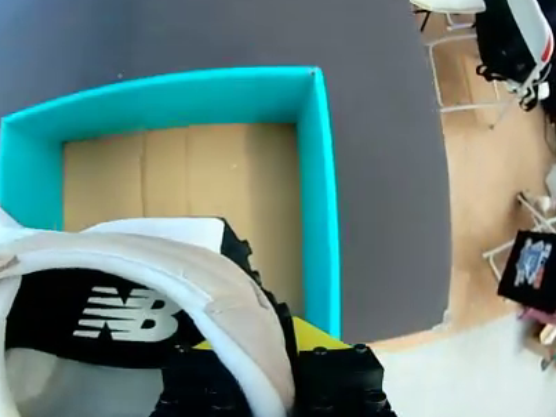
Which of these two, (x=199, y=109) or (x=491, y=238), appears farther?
(x=491, y=238)

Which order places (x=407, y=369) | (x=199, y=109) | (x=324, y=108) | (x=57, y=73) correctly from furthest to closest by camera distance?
(x=407, y=369) > (x=57, y=73) > (x=199, y=109) > (x=324, y=108)

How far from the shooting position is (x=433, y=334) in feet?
3.997

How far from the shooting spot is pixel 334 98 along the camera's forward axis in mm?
387

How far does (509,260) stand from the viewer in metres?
1.012

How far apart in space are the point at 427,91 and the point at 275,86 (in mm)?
284

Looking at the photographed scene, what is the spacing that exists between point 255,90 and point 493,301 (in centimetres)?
167.6

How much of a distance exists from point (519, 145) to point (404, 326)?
1.588 m

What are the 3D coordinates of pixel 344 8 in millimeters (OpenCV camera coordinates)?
(110, -327, 390)

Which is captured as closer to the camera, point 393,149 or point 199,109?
point 199,109

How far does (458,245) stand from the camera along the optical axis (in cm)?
121.6

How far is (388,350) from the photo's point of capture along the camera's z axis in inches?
47.71

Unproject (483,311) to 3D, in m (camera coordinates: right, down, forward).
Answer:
(1.123, 0.561, 1.232)

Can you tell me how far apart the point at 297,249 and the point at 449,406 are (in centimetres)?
174.5

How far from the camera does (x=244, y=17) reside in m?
0.378

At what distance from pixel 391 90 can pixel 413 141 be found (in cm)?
8.4

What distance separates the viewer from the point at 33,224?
286 millimetres

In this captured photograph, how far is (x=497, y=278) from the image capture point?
1206 millimetres

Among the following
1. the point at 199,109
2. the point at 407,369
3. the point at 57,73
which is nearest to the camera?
the point at 199,109

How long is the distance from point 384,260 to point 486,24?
41.83 inches

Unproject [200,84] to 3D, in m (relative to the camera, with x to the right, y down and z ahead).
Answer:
(-0.072, -0.116, 0.250)

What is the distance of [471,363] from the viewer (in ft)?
4.052

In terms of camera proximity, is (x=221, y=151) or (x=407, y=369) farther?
(x=407, y=369)
